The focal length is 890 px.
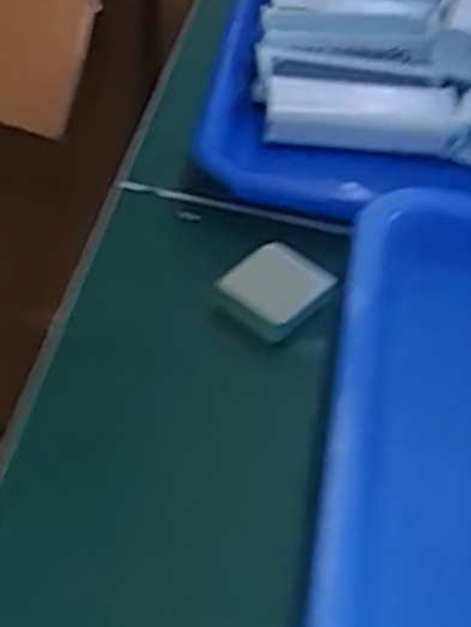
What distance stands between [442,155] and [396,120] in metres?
0.032

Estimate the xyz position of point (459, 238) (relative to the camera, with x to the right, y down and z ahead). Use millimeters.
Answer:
(107, -35, 427)

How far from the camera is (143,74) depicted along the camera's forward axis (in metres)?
0.608

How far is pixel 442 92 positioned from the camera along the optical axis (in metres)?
0.495

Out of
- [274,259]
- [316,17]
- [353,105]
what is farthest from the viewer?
[316,17]

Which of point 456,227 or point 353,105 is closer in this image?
point 456,227

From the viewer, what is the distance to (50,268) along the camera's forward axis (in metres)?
0.713

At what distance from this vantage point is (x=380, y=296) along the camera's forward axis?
0.431 meters

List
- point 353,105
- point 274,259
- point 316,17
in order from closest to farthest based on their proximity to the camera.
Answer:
1. point 274,259
2. point 353,105
3. point 316,17

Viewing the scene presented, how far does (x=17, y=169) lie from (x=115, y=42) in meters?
0.120

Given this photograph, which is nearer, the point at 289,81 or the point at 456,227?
the point at 456,227

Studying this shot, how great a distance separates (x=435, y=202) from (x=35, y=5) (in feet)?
0.861

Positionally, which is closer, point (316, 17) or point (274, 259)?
point (274, 259)

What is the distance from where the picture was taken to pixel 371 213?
428 millimetres

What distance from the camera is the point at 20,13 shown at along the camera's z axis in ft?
1.756

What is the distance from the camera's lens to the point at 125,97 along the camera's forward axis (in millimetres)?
623

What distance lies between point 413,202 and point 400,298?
0.046m

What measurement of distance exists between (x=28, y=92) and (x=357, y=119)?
18.7 centimetres

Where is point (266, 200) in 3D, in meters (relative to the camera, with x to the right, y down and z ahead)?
(0.016, -0.056, 0.457)

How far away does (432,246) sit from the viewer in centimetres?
42.7

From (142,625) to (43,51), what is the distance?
357mm

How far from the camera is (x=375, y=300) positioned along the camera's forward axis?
43.0 cm

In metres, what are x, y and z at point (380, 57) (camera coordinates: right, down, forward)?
(0.083, -0.144, 0.522)
